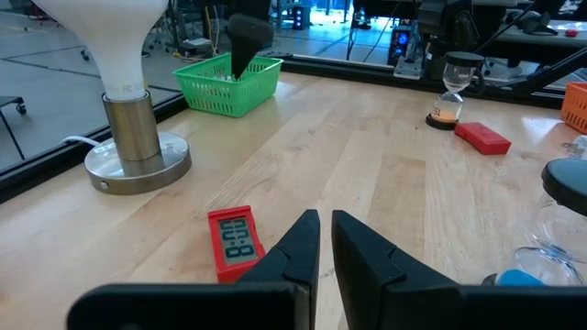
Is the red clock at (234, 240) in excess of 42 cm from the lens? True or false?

False.

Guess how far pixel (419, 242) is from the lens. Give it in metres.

0.235

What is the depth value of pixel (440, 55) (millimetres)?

553

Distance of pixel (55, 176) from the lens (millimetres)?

294

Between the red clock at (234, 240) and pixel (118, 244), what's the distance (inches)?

3.5

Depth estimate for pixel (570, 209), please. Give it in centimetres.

14.1

